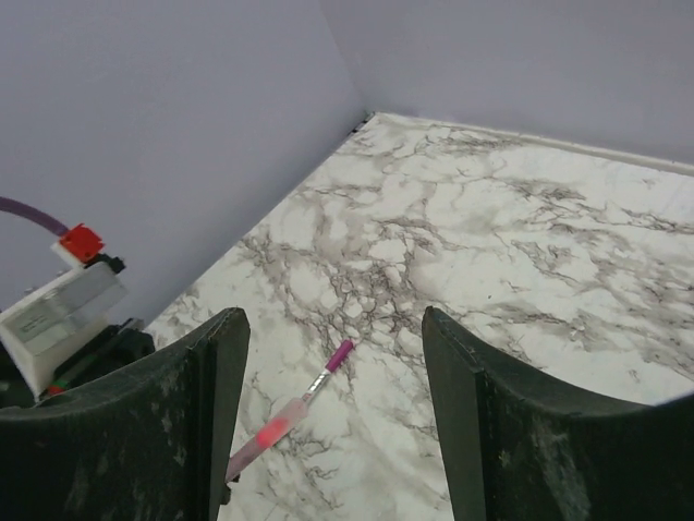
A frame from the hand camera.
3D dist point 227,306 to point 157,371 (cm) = 57.1
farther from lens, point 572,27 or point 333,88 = point 333,88
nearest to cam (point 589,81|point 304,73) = point 589,81
